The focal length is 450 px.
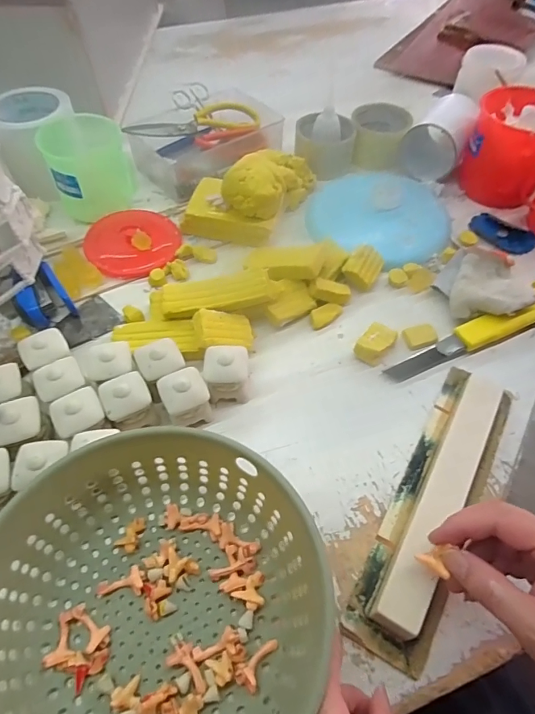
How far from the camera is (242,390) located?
433 mm

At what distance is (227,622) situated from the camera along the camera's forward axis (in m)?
0.328

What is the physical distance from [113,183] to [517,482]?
601mm

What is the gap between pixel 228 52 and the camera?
3.111ft

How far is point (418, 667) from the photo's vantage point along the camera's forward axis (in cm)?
31.6

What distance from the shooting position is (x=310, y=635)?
0.923 feet

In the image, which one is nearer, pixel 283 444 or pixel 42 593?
pixel 42 593

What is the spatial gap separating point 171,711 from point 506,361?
435mm

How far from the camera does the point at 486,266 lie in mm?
529

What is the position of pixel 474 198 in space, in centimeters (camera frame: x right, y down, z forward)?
(29.4, -22.5, 63.5)

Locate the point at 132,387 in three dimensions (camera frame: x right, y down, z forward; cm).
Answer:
(-11.9, 2.7, 39.1)

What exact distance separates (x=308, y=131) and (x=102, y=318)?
40.7 cm

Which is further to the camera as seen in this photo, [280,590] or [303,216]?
[303,216]

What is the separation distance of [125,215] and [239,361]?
0.983 ft

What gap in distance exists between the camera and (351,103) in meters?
0.822

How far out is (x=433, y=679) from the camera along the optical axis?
1.028 ft

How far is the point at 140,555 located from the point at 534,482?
1.117 feet

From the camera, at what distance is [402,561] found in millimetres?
327

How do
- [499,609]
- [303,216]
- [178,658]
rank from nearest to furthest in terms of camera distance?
[499,609] < [178,658] < [303,216]

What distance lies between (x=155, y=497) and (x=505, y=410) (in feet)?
1.117

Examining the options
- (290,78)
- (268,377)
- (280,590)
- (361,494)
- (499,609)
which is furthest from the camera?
(290,78)

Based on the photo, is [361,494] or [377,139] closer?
[361,494]

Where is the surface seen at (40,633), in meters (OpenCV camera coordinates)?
(-0.165, 0.200, 0.320)
